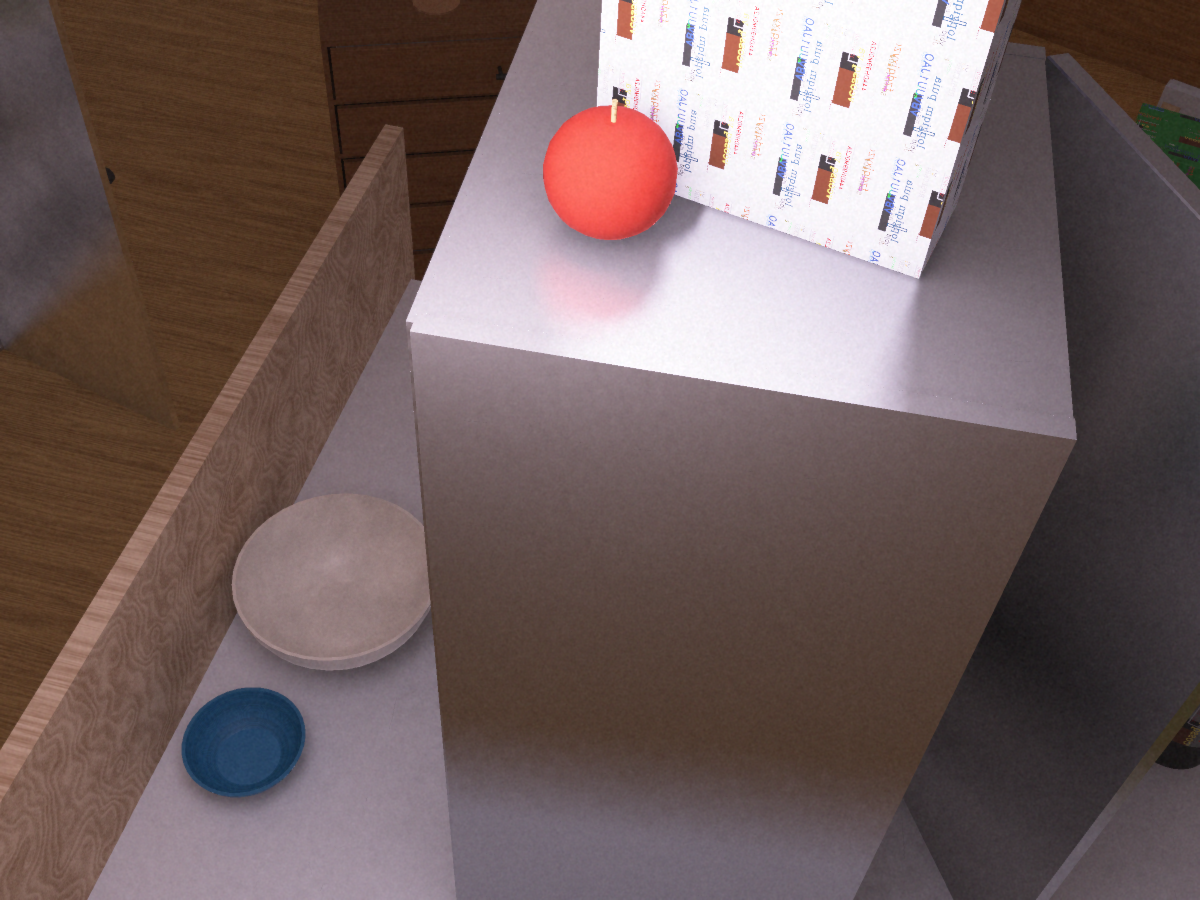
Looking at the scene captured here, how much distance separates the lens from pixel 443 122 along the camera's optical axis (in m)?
2.51

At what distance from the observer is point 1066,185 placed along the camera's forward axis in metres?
0.73

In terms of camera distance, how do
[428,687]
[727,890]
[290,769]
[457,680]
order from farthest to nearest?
[428,687] → [290,769] → [727,890] → [457,680]

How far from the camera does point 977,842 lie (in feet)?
3.27

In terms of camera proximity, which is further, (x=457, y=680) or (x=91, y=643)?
(x=91, y=643)

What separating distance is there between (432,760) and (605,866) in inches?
9.86

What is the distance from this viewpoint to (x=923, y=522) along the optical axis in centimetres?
58.8

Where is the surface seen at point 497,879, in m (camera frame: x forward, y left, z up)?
(0.971, 0.076, -0.318)

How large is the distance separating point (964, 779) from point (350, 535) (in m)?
0.59

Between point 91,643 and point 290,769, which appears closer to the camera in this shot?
point 91,643

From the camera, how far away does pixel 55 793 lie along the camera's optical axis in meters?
0.94

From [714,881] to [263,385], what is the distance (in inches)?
22.60

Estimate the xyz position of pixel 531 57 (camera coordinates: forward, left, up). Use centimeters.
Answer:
(69.8, 3.7, 20.9)

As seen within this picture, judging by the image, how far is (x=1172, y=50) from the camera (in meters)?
3.46

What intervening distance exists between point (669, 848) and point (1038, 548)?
0.31 metres

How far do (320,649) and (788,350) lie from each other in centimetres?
73.9

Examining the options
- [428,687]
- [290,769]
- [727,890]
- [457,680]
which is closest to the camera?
[457,680]

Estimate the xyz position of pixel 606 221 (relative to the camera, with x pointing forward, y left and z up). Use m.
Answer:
(0.573, -0.003, 0.100)

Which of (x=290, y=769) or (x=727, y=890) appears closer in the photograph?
(x=727, y=890)

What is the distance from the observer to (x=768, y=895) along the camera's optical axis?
907 mm

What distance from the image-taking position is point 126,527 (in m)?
2.39

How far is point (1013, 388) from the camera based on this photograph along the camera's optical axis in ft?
1.81

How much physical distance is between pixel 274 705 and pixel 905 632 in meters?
0.65
